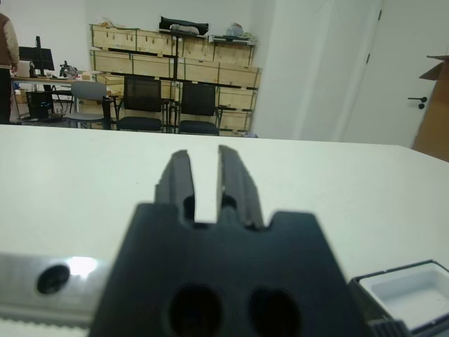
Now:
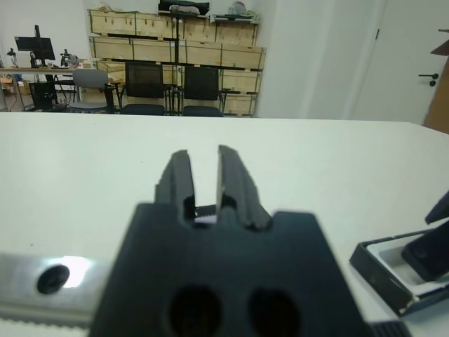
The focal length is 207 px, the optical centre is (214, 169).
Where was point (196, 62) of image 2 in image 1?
[194, 79]
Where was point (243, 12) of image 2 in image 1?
[241, 34]
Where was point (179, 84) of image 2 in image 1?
[176, 99]
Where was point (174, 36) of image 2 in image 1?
[173, 54]
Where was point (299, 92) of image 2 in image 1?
[292, 111]
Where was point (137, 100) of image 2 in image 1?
[134, 112]
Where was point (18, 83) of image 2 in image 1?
[15, 91]
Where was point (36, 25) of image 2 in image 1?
[37, 36]
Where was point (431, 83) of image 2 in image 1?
[420, 106]
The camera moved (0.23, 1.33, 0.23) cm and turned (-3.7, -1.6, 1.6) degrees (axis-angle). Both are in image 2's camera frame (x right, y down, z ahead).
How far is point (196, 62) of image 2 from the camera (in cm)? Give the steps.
In image 1: (194, 79)
Lens distortion: small
Without the rotation = (194, 79) rotated by (3.7, 1.6, -1.6) degrees = (197, 63)
Shift in x = 197 − 196 = 1 px, too small to triangulate
Depth by eye ≈ 297.5 cm
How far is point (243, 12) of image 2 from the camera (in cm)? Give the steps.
In image 1: (241, 34)
Lens distortion: small
Without the rotation = (241, 34) rotated by (3.7, 1.6, -1.6) degrees = (244, 13)
Shift in x = 244 − 243 = 1 px, too small to triangulate
Depth by eye ≈ 297.4 cm
